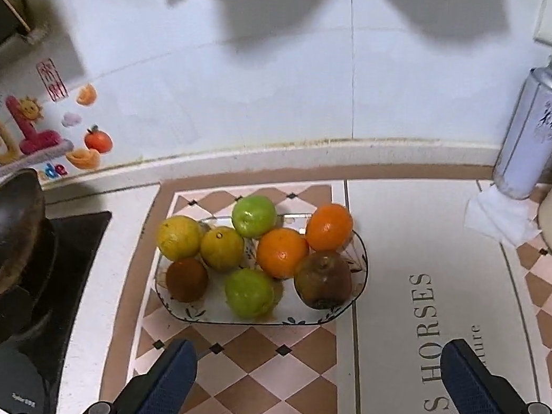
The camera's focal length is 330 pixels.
Would the white cloth at (497, 216) be cut away before the middle if you cropped the photo bit by bit from its right side?
a: yes
b: no
a
The white cloth at (497, 216) would fall on which page of a book spread, right or left, if the image is printed mirrored?
a: right
b: left
b
